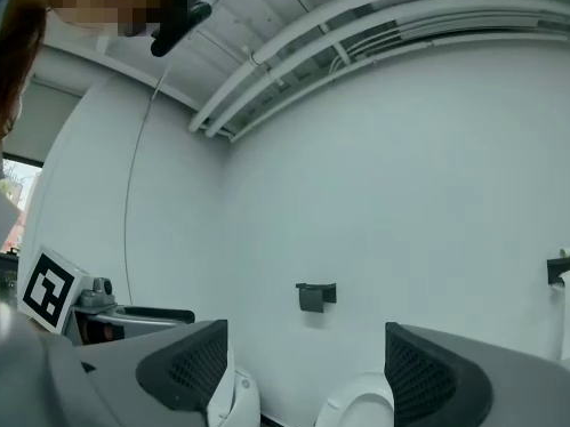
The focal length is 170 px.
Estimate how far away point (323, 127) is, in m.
1.040
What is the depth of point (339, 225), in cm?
86.8
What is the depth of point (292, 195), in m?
1.082
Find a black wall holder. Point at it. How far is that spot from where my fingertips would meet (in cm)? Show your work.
Where the fingertips would meet: at (291, 320), depth ~ 10.7 cm
Black wall holder: at (312, 296), depth ~ 77.5 cm
Ahead = object depth - fingertip depth = 77.5 - 10.7 = 66.8 cm
Right of the fingertips ~ 5.4 cm
Down from the fingertips ~ 20.8 cm
Total distance = sqrt(ahead**2 + right**2 + down**2) = sqrt(66.8**2 + 5.4**2 + 20.8**2) = 70.2 cm
